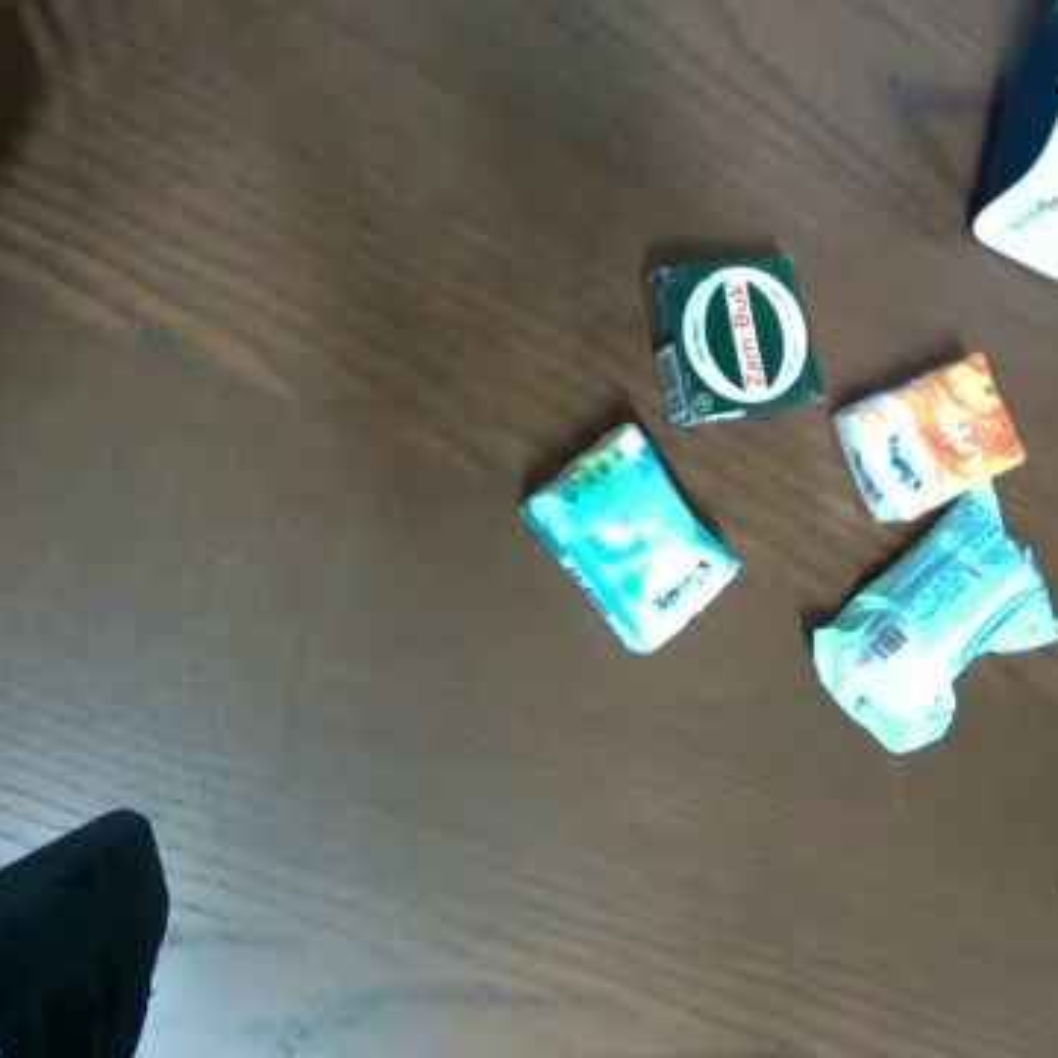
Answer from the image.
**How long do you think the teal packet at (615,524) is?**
3 inches

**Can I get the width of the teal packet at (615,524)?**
2 inches

